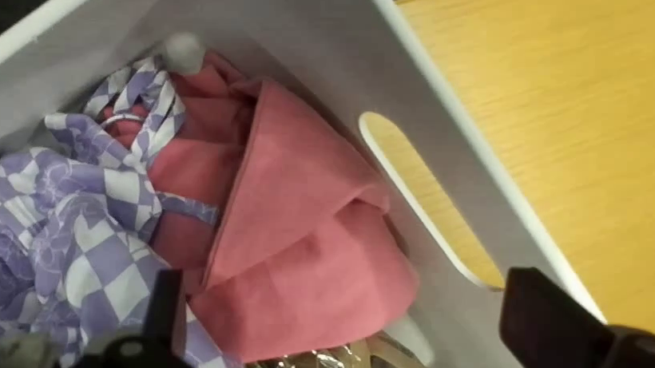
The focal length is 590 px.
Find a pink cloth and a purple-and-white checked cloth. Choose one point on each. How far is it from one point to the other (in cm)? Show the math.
Pink cloth: at (302, 278), depth ≈ 25.4 cm
Purple-and-white checked cloth: at (21, 257), depth ≈ 24.0 cm
Gap across the image ≈ 11.7 cm
Depth gap = 25.4 − 24.0 = 1.4 cm
Distance = √(gap across the image² + depth gap²) = √(11.7² + 1.4²) = 11.8 cm
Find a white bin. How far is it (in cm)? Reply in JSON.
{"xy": [284, 3], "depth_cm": 22.5}
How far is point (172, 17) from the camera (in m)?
0.260
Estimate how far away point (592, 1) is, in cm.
39.8
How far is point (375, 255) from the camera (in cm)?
26.5
